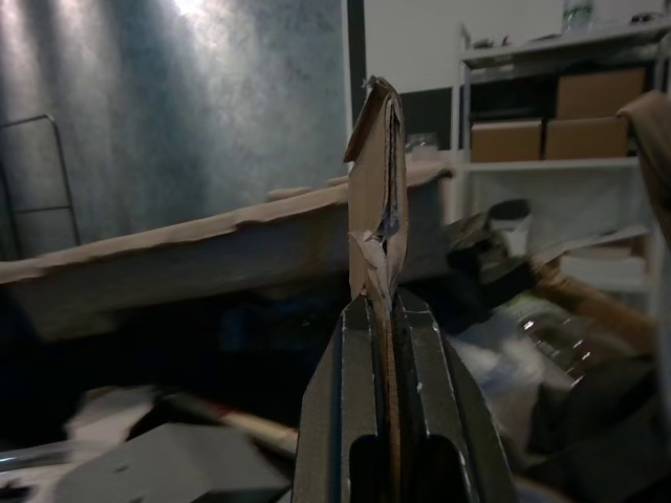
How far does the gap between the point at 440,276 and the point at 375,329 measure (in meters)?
0.158

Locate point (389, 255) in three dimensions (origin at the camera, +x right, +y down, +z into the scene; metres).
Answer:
(0.011, 0.001, 0.095)

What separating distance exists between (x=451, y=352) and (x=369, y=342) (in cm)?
1.6

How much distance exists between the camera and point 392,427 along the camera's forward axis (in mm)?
72

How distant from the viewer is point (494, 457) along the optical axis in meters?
0.066

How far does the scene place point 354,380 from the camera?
0.072m

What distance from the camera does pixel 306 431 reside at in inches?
2.72

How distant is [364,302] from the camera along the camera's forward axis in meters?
0.090

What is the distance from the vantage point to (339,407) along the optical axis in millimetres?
69

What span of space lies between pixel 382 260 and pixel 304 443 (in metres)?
0.042

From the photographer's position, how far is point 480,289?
24.3 centimetres

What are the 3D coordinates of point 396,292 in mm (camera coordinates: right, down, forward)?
(12, 9, 92)

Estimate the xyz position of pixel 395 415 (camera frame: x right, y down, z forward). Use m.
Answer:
(0.010, 0.028, 0.073)

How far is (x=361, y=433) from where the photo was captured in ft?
0.212

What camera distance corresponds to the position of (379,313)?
0.091 metres

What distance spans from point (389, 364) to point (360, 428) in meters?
0.017

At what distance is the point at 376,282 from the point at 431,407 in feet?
0.109
